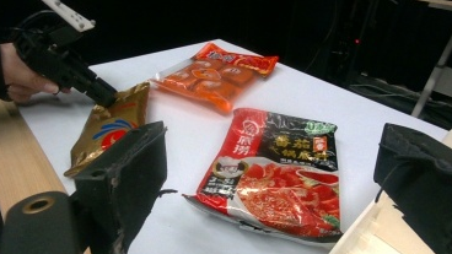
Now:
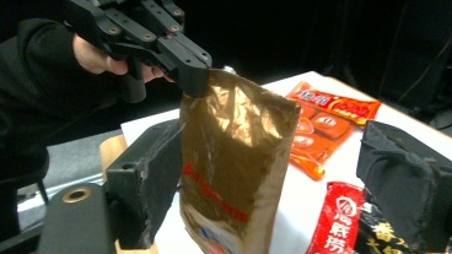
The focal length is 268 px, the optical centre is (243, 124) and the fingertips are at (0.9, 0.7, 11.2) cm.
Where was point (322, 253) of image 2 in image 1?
[231, 155]
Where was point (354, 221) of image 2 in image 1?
[257, 135]
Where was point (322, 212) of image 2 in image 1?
[230, 130]
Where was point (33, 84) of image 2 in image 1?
out of view
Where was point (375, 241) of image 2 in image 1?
[275, 147]
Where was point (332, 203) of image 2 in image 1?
[239, 124]
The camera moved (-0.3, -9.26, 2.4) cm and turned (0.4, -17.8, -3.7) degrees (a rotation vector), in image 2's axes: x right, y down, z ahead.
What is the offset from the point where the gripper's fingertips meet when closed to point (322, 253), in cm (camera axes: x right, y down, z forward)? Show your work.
In image 1: (231, 155)
Lens distortion: small
Without the rotation = (231, 155) rotated by (-0.4, 17.8, 3.7) degrees = (314, 160)
Disparity in y = 160 - 253 = -93 px
Pixels from centre = 160 - 124 = 36 px
Depth = (focal length * move down - pixels from centre * move ahead) / disparity = (268 * (-9.26) - 36 * 2.4) / (-93) = (-2481.68 - 86.4) / (-93) = -2568.08 / (-93) = 27.6 cm
Right of the camera = (x - centre x) * depth / focal length = (322 - 243) * 27.6 / 268 = 8.1 cm
Down from the camera = (y - centre y) * depth / focal length = (253 - 124) * 27.6 / 268 = 13.3 cm
Offset = (right, down, depth) - fingertips = (8.1, 13.3, 27.6) - (0.9, 0.7, 11.2) = (7.2, 12.6, 16.4) cm
Would the fingertips close on that exact spot? no
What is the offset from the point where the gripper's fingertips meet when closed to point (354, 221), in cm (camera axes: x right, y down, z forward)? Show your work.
In image 1: (257, 135)
Lens distortion: small
Without the rotation = (257, 135) rotated by (-0.4, 17.8, 3.7) degrees = (344, 141)
Disparity in y = 141 - 221 = -80 px
Pixels from centre = 141 - 124 = 17 px
Depth = (focal length * move down - pixels from centre * move ahead) / disparity = (268 * (-9.26) - 17 * 2.4) / (-80) = (-2481.68 - 40.8) / (-80) = -2522.48 / (-80) = 31.5 cm
Right of the camera = (x - centre x) * depth / focal length = (354 - 243) * 31.5 / 268 = 13.0 cm
Down from the camera = (y - centre y) * depth / focal length = (221 - 124) * 31.5 / 268 = 11.4 cm
Offset = (right, down, depth) - fingertips = (13.0, 11.4, 31.5) - (0.9, 0.7, 11.2) = (12.1, 10.7, 20.3) cm
Would the fingertips close on that exact spot? no
